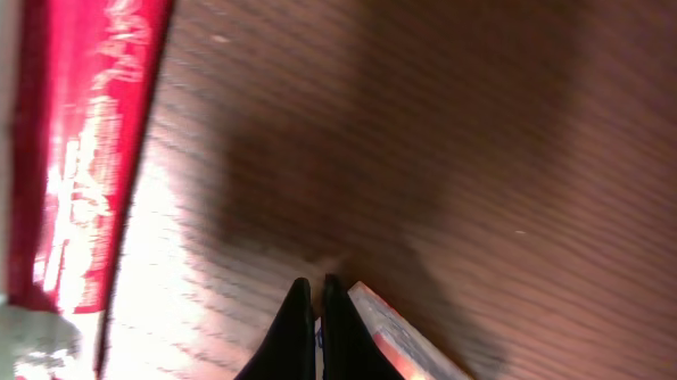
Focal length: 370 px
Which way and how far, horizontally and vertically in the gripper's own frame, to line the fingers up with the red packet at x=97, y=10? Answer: Go 4.5 cm left and 7.0 cm up.
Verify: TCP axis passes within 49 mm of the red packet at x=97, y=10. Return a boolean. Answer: False
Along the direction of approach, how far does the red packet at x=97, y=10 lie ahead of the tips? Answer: Around 1.3 cm forward.
